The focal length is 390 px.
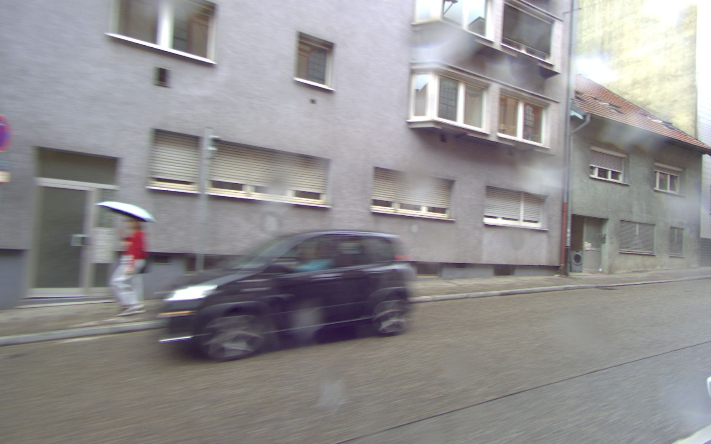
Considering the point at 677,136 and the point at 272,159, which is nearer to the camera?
the point at 272,159

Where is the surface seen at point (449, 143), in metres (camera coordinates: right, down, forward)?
(2.88, -2.29, 11.78)

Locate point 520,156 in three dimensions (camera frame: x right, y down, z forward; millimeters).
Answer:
(5588, -2132, 13126)

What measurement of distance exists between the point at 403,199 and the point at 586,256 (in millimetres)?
8802

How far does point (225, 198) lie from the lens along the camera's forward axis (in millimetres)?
8513

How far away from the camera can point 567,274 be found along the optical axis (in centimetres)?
1340

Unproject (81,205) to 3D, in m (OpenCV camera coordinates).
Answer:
(-5.21, -0.30, 7.31)

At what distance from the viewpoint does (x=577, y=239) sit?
53.2ft

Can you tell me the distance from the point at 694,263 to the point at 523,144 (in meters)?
11.9

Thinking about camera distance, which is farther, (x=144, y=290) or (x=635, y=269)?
(x=635, y=269)

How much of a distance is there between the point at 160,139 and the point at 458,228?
8.39 m

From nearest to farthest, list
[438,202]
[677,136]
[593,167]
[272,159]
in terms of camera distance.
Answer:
[272,159] → [438,202] → [593,167] → [677,136]

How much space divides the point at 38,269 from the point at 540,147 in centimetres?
1367

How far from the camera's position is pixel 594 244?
50.1 ft

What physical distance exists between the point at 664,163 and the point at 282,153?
17470 millimetres

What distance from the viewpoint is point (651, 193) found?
16.6 metres

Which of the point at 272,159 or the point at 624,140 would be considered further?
the point at 624,140

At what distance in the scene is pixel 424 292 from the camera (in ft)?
19.5

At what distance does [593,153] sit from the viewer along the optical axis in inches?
604

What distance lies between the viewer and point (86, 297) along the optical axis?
287 inches

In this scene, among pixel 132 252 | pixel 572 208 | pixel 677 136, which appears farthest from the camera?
pixel 677 136

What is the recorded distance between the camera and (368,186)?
406 inches

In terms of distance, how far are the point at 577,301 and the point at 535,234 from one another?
5450mm
